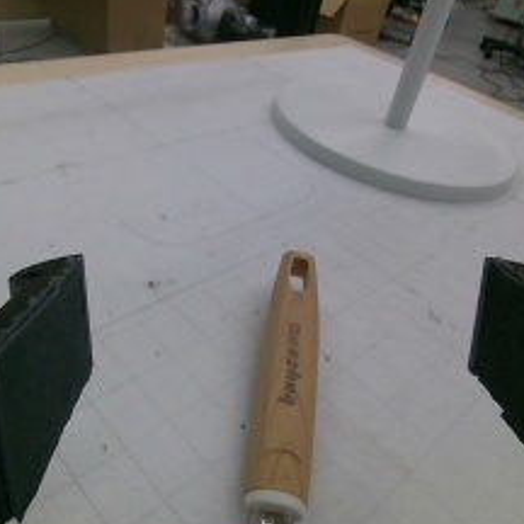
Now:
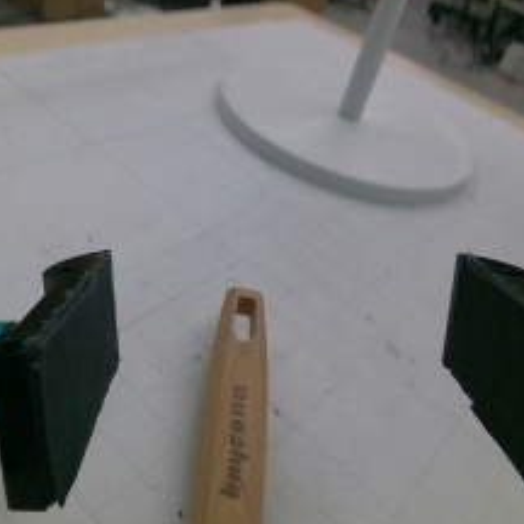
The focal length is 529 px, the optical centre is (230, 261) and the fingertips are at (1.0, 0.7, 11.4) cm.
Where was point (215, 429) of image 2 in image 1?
[274, 355]
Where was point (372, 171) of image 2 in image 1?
[416, 171]
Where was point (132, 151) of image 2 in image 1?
[198, 152]
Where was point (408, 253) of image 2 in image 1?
[451, 241]
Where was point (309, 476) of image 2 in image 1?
[356, 407]
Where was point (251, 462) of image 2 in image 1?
[304, 381]
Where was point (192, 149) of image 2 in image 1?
[251, 151]
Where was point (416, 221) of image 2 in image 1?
[458, 216]
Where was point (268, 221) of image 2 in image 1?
[319, 210]
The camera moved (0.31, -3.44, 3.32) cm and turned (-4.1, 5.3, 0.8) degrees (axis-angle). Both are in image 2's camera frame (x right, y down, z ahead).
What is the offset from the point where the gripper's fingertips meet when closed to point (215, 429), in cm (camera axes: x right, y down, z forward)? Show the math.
Same point in image 1: (274, 355)
Lens distortion: small
With the camera's turn undone = (274, 355) rotated by (4.1, -5.3, -0.8) degrees = (226, 316)
Shift in y = 316 - 429 = -113 px
Pixels from centre = 316 - 261 = 55 px
Depth = (focal length * move down - pixels from centre * move ahead) / shift = (529 * (-3.44) - 55 * 3.32) / (-113) = (-1819.76 - 182.6) / (-113) = -2002.36 / (-113) = 17.7 cm
Right of the camera = (x - centre x) * depth / focal length = (215 - 230) * 17.7 / 529 = -0.5 cm
Down from the camera = (y - centre y) * depth / focal length = (429 - 261) * 17.7 / 529 = 5.6 cm
From the fingertips = (right, down, depth) - fingertips = (-0.5, 5.6, 17.7) - (1.0, 0.7, 11.4) = (-1.5, 4.9, 6.3) cm
Would closing now pinch that exact spot? no
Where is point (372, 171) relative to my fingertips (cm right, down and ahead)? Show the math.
Same point in image 1: (416, 171)
Lens distortion: small
With the camera's turn undone = (416, 171) rotated by (4.1, -5.3, -0.8) degrees = (363, 132)
Shift in y = 132 - 171 = -39 px
Pixels from centre = 132 - 261 = -129 px
Depth = (focal length * move down - pixels from centre * move ahead) / shift = (529 * (-3.44) - (-129) * 3.32) / (-39) = (-1819.76 - (-428.28)) / (-39) = -1391.48 / (-39) = 35.7 cm
Right of the camera = (x - centre x) * depth / focal length = (372 - 230) * 35.7 / 529 = 9.6 cm
Down from the camera = (y - centre y) * depth / focal length = (171 - 261) * 35.7 / 529 = -6.1 cm
From the fingertips = (right, down, depth) - fingertips = (9.6, -6.1, 35.7) - (1.0, 0.7, 11.4) = (8.6, -6.8, 24.3) cm
Would closing now pinch that exact spot? no
